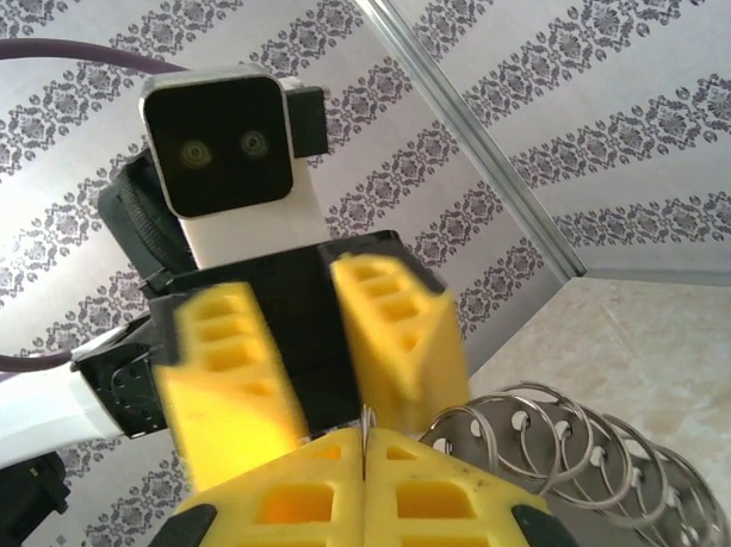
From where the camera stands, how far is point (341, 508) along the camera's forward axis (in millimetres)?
63

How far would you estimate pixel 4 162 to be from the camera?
67.6 centimetres

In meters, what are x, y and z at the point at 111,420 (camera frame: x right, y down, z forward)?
(-0.148, 0.086, 0.270)

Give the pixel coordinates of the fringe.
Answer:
[578, 445]

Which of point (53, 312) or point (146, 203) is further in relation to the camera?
point (53, 312)

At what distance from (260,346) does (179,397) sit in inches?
0.84

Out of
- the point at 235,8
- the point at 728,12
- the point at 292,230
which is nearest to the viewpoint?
the point at 292,230

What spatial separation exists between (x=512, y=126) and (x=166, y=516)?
84.0 cm

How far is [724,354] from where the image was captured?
48.2 cm

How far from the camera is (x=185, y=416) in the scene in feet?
0.34

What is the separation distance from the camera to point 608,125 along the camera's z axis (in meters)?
0.59

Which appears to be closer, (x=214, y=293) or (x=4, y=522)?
(x=214, y=293)

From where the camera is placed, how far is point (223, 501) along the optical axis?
65 mm

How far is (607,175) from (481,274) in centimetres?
27.5

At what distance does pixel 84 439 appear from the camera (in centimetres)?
28.9

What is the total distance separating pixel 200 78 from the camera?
0.14 meters

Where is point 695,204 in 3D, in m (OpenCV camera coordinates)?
(0.403, -0.084, 0.569)

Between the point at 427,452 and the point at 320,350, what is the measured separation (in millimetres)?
96
